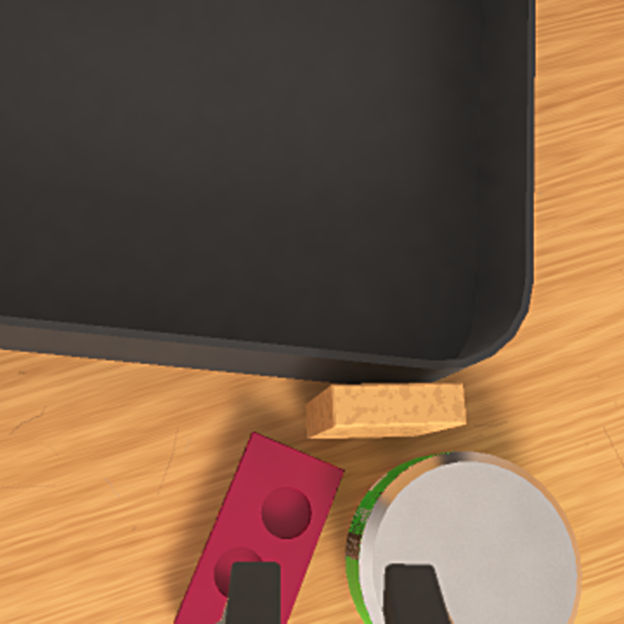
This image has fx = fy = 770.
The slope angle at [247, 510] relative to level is 0°.
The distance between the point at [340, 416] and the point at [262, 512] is 2.8 inches.
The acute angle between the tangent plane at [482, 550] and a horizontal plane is 0°.
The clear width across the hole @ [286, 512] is 0.8 inches.
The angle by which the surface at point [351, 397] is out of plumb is 90°.
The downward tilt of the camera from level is 75°.
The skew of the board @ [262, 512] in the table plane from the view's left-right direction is 68°.
